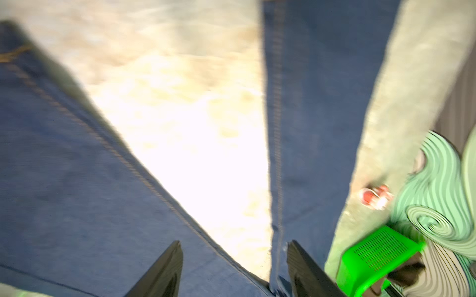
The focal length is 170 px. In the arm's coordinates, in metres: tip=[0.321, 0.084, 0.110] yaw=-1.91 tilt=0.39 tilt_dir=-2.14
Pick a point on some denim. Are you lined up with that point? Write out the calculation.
Denim: at (326, 38)
Going straight down, the gripper lands at: (196, 153)
Gap right in the image ≈ 0.137 m
Gap up in the image ≈ 0.097 m
Image right, in the arm's axes = (cos(yaw), sin(yaw)) = (cos(-1.91), sin(-1.91)) = (-0.333, -0.943)
Image up, in the arm's axes = (-sin(yaw), cos(yaw)) = (0.943, -0.333)
Move = gap right × image right + gap up × image up = 0.137 × (-0.333, -0.943) + 0.097 × (0.943, -0.333) = (0.046, -0.161) m
New position = tip + move = (0.321, 0.084) + (0.046, -0.161) = (0.367, -0.077) m
Distance to move = √(0.046² + (-0.161)²) = 0.167 m
Lined up (within 0.02 m)? 0.167 ≥ 0.02, so no
